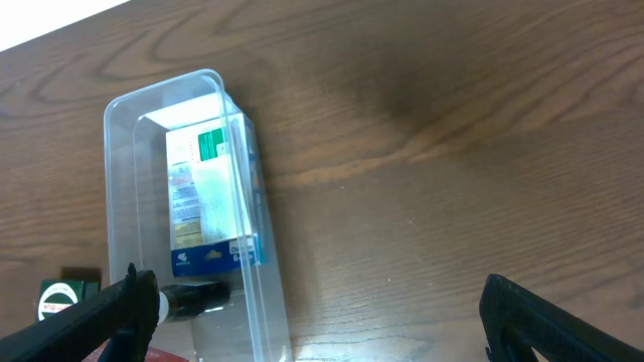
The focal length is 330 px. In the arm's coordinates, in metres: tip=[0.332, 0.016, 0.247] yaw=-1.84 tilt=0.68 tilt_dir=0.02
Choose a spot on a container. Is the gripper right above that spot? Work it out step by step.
Container: pixel (239, 333)
Going straight down, the gripper lands at: (374, 265)
Offset right in the picture: about -0.147 m
Offset up in the picture: about -0.075 m
Picture right, in the arm's axes = (cos(yaw), sin(yaw)) = (cos(-1.84), sin(-1.84)) = (-0.266, -0.964)
Picture up, in the arm's axes = (-sin(yaw), cos(yaw)) = (0.964, -0.266)
Move = offset right * picture right + offset up * picture up = -0.147 * (-0.266, -0.964) + (-0.075) * (0.964, -0.266) = (-0.033, 0.162) m
New position = tip + move = (0.332, 0.016) + (-0.033, 0.162) = (0.299, 0.178) m
Length of the move = sqrt((-0.033)^2 + 0.162^2) = 0.165 m
Lined up (within 0.02 m)? 0.165 >= 0.02, so no
